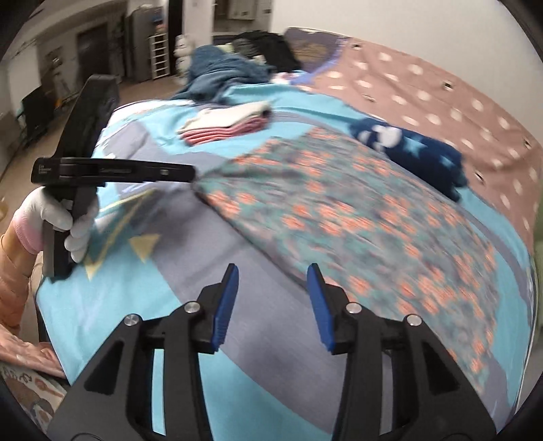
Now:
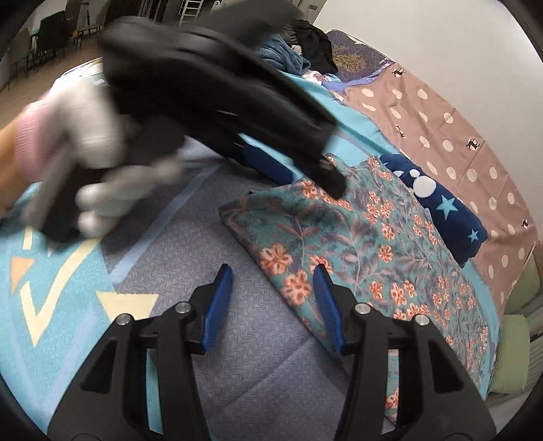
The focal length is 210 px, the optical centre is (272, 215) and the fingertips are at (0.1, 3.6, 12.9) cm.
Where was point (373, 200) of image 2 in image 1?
[305, 156]
